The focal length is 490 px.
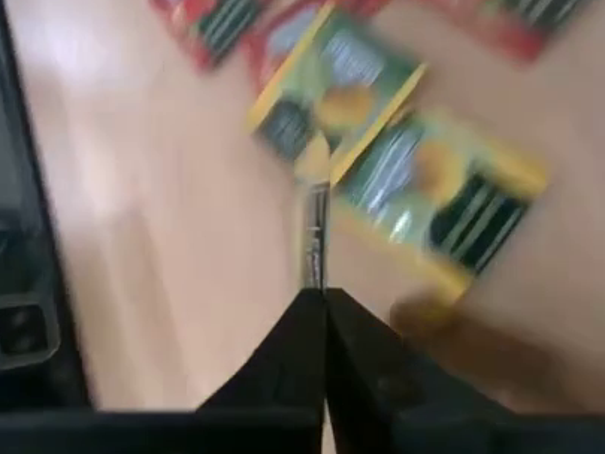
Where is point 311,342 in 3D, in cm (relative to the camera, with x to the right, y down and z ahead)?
(0.1, 1.9, 7.8)

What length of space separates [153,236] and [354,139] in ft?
0.482

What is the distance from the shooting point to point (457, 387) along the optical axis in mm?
66

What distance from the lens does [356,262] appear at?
0.238 metres

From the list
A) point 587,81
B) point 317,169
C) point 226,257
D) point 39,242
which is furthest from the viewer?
point 39,242

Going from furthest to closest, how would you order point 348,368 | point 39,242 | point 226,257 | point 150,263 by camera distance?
point 39,242
point 150,263
point 226,257
point 348,368

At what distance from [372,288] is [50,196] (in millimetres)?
264

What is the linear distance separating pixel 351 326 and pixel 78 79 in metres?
0.338

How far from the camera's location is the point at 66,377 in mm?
329

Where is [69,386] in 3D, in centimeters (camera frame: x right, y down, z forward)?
(-16.3, 11.1, 32.9)

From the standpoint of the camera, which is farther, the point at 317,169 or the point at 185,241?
the point at 185,241

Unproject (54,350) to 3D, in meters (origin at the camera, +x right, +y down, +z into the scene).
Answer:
(-0.170, 0.084, 0.322)

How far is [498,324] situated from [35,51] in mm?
386

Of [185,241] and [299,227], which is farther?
[185,241]

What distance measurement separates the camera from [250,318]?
0.875ft

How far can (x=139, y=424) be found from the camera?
34mm

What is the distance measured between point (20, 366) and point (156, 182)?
14.9 centimetres

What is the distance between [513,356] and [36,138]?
0.362 m

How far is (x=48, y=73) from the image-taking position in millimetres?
369

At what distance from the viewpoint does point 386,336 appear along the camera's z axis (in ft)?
0.271

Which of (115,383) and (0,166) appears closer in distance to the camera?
(115,383)

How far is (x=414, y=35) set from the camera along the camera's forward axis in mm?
229

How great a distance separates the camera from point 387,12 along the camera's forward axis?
0.236m
